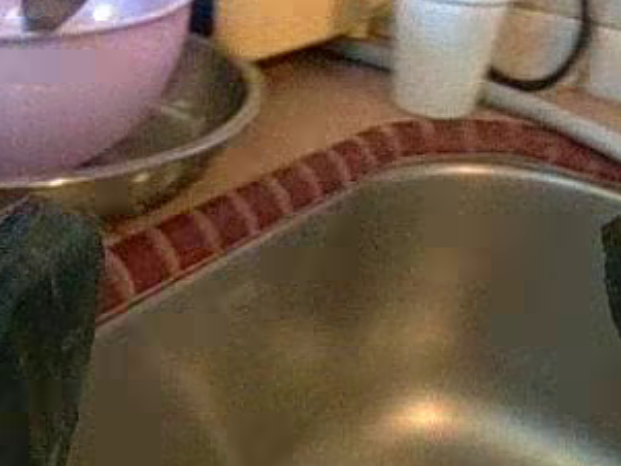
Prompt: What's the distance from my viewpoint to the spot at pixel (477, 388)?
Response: 39.0 cm

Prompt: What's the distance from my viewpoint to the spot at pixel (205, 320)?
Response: 27.4 cm

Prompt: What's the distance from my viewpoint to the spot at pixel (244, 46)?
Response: 34.7 cm

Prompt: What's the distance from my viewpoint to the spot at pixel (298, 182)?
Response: 30.9 cm

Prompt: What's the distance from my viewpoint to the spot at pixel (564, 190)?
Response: 35.1 cm

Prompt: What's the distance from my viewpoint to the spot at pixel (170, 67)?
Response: 26.1 cm

